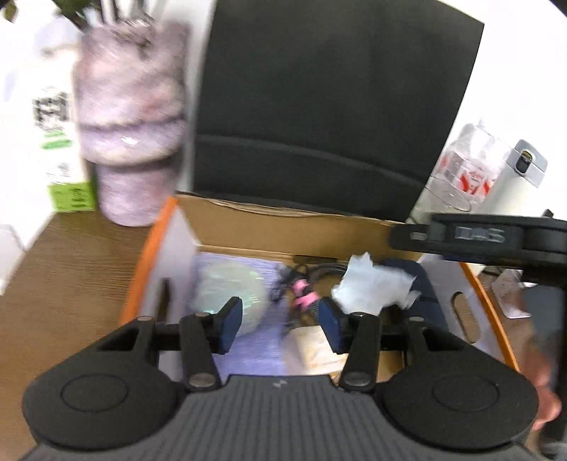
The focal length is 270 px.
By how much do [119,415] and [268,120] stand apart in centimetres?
23.9

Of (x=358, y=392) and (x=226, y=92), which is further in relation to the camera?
(x=226, y=92)

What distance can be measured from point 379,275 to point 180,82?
0.271 m

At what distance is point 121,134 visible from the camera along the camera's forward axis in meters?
0.208

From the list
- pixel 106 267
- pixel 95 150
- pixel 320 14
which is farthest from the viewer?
pixel 106 267

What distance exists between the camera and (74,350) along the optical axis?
0.169 m

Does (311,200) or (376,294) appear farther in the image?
(311,200)

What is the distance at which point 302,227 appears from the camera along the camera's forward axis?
0.913 ft

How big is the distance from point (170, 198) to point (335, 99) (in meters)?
0.182

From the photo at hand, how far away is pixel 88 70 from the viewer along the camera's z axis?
16.0cm

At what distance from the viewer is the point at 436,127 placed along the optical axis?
0.729ft

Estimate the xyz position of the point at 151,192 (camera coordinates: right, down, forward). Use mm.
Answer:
(-154, -53, 282)

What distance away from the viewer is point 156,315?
17.6cm

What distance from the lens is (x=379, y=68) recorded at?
0.636ft

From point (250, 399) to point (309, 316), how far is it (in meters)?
0.198

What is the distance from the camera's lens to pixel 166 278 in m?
0.203

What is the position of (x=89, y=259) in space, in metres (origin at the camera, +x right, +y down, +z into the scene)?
(-0.222, 0.025, 0.246)

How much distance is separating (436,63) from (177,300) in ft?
1.076

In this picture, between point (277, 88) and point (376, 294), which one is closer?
point (277, 88)

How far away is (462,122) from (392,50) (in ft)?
0.762

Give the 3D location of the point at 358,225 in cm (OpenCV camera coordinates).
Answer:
(8.3, -1.3, 28.2)

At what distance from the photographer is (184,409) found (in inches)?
1.88

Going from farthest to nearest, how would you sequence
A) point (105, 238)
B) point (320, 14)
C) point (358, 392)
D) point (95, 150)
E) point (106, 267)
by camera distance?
point (105, 238), point (106, 267), point (95, 150), point (320, 14), point (358, 392)
